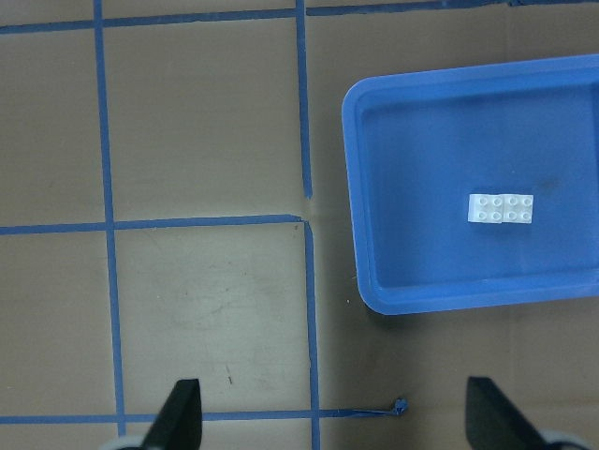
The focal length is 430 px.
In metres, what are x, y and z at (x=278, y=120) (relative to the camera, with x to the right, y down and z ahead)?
(-0.028, -0.125, 0.510)

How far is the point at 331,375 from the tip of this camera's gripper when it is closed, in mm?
384

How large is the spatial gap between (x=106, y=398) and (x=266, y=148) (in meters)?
0.363

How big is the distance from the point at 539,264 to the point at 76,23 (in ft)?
2.016

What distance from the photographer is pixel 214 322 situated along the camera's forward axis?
0.524 metres

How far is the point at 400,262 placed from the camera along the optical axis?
513mm

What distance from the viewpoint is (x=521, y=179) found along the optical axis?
504 mm

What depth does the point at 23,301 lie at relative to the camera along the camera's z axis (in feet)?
1.737

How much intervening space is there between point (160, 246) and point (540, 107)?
473mm

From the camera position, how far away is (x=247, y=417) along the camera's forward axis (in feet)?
1.734

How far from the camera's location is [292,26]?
1.653 feet

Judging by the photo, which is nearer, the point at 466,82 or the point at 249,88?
the point at 466,82

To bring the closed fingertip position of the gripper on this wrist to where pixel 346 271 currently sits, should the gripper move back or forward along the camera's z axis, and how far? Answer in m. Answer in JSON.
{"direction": "forward", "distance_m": 0.356}

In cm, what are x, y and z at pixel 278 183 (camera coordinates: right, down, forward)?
(-2.8, -5.2, 51.4)

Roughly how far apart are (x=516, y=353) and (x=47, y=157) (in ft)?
1.993

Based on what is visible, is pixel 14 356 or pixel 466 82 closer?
pixel 466 82

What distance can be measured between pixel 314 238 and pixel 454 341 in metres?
0.207

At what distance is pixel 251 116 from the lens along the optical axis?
51.1 centimetres

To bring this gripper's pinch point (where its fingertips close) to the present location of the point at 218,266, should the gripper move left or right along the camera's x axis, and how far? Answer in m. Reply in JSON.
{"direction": "left", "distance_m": 0.112}

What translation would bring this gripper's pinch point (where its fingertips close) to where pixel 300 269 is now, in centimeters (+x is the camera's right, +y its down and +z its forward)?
(-1.4, -0.7, 35.8)

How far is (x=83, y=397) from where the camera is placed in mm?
533

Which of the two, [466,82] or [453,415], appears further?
[453,415]

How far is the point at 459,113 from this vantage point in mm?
501

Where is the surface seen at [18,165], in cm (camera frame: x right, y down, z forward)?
(-34.2, -7.4, 52.2)

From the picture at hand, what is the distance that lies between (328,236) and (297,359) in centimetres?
15.3
